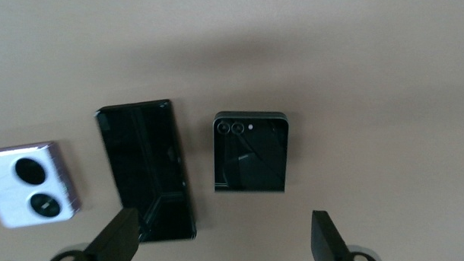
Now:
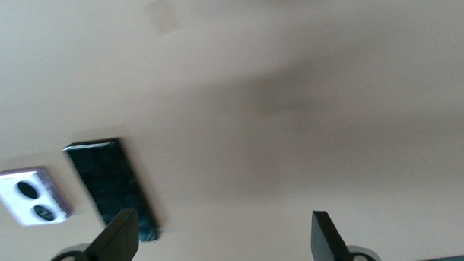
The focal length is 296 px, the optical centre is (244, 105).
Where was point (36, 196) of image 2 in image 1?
[41, 181]
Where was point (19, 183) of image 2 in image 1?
[18, 163]
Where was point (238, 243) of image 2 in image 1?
[289, 237]
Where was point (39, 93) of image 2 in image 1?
[77, 38]
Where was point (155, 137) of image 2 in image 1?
[216, 98]
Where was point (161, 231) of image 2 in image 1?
[198, 227]
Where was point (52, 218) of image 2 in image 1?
[55, 213]
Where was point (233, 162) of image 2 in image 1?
[302, 130]
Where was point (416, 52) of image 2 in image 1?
out of view
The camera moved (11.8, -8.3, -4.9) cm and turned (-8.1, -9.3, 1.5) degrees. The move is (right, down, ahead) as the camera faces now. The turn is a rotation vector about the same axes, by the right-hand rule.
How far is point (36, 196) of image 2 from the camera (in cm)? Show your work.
Match in image 1: (41, 181)
Lens distortion: small
With the camera's turn undone = (41, 181) rotated by (8.1, 9.3, -1.5) degrees = (110, 137)
Parallax in x = 110 - 36 = 74 px
Pixels from centre = 110 - 244 = -134 px
Depth = (focal length * move right - pixels from centre * move ahead) / parallax = (296 * 11.8 - (-134) * (-4.9)) / 74 = (3492.8 - 656.6) / 74 = 2836.2 / 74 = 38.3 cm
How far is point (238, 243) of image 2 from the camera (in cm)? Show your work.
Match in image 1: (289, 237)
Lens distortion: small
With the camera's turn undone = (289, 237) rotated by (8.1, 9.3, -1.5) degrees = (339, 192)
Parallax in x = 339 - 238 = 101 px
Pixels from centre = 339 - 244 = 95 px
Depth = (focal length * move right - pixels from centre * move ahead) / parallax = (296 * 11.8 - 95 * (-4.9)) / 101 = (3492.8 - (-465.5)) / 101 = 3958.3 / 101 = 39.2 cm
